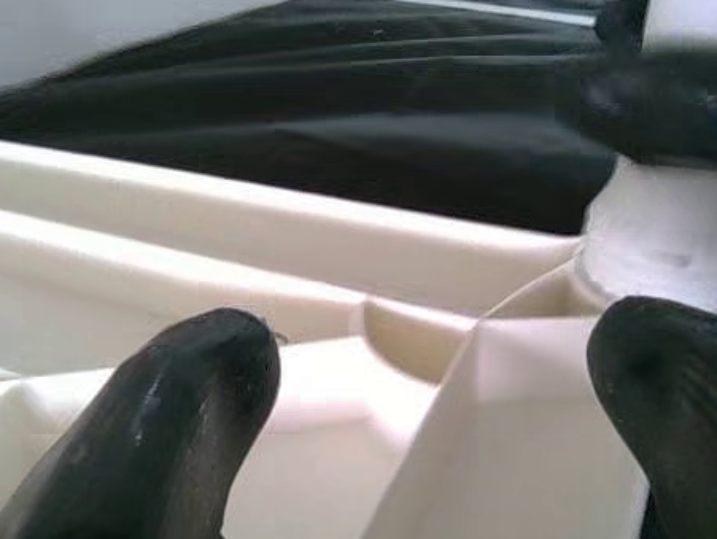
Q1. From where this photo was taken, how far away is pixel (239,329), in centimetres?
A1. 9.0 cm

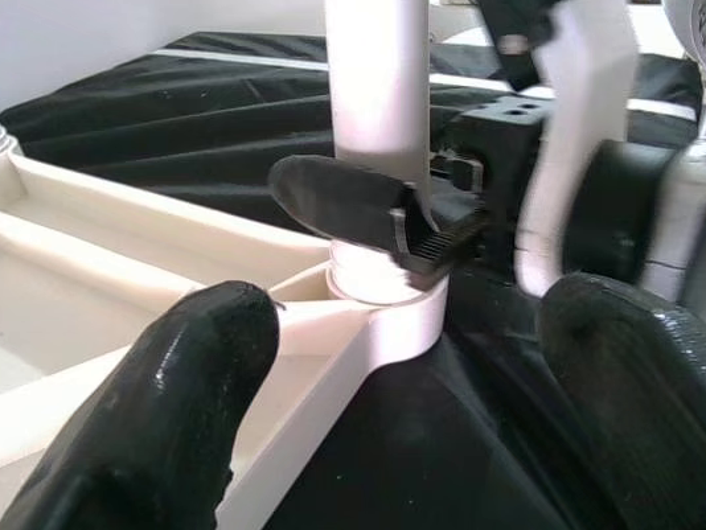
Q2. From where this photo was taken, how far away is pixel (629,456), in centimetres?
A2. 7.2 cm

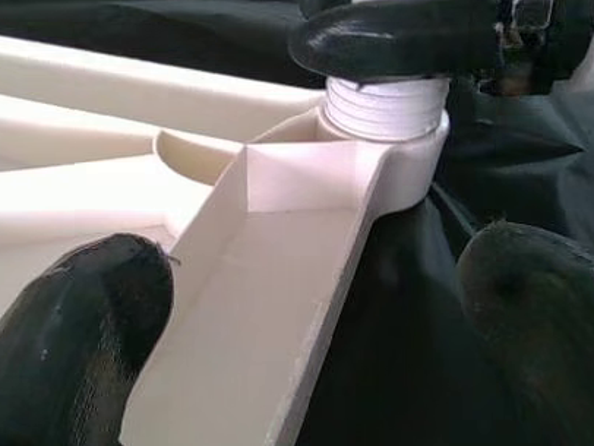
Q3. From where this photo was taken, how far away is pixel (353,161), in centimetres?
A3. 24.1 cm

